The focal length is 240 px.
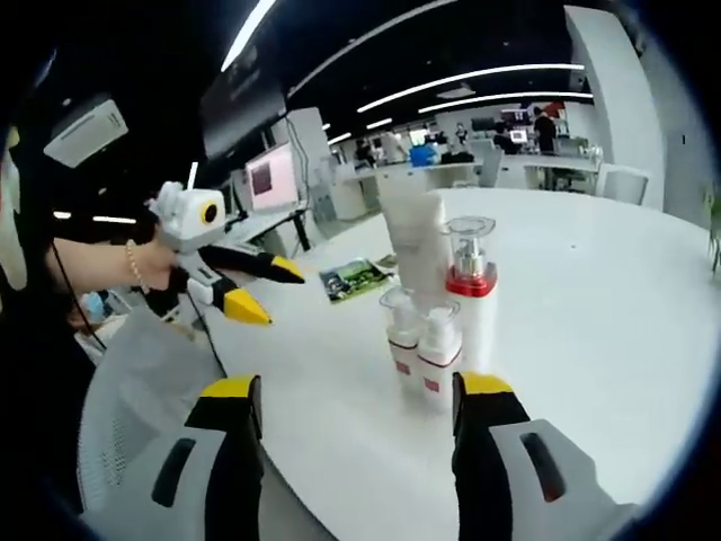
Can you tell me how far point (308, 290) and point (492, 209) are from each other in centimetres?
63.8

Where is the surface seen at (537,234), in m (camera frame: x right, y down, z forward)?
(0.434, -0.089, 0.447)

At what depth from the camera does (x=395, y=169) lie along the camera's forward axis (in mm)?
2986

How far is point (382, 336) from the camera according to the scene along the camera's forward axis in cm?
32.6

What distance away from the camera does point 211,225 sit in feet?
0.775

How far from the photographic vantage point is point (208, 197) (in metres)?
0.220

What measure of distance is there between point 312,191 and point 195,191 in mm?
4062

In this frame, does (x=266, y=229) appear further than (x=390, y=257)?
Yes

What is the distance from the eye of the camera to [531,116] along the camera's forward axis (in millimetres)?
2937

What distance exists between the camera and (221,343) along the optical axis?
0.407 meters

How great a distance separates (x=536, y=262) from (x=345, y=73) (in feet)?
14.420

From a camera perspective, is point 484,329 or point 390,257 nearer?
point 484,329

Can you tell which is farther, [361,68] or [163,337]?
[361,68]

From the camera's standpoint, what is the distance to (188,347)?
12.40 inches

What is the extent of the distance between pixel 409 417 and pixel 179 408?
280mm

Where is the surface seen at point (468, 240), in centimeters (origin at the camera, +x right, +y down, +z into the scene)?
(7.8, -2.2, 15.4)

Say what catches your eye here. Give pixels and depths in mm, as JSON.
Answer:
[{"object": "green packet", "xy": [355, 274], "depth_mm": 512}, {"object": "tube", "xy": [415, 242], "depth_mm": 195}]

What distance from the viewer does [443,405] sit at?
184 millimetres
